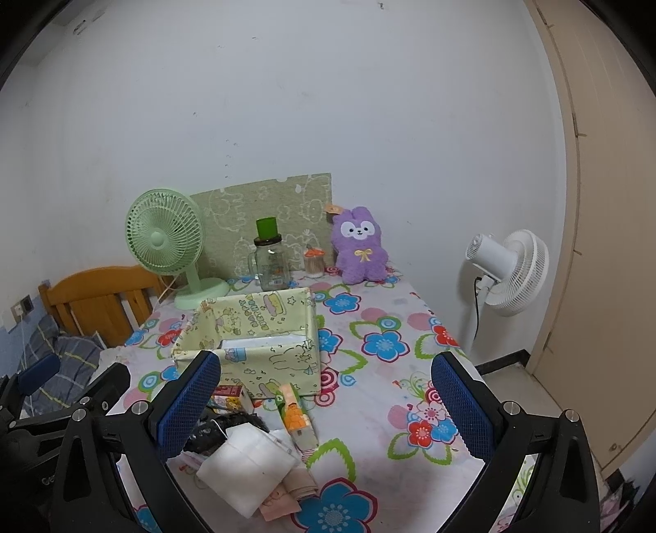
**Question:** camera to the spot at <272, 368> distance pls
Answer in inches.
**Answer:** Roughly 11.6 in

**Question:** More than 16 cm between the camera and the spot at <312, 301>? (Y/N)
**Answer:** Y

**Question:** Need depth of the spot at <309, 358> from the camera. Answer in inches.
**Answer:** Roughly 11.5 in

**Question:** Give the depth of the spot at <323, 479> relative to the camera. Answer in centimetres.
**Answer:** Roughly 20.8 cm

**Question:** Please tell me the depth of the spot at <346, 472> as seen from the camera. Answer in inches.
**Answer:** Roughly 8.4 in

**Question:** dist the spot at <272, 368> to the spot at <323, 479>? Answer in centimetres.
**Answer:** Roughly 14.9 cm

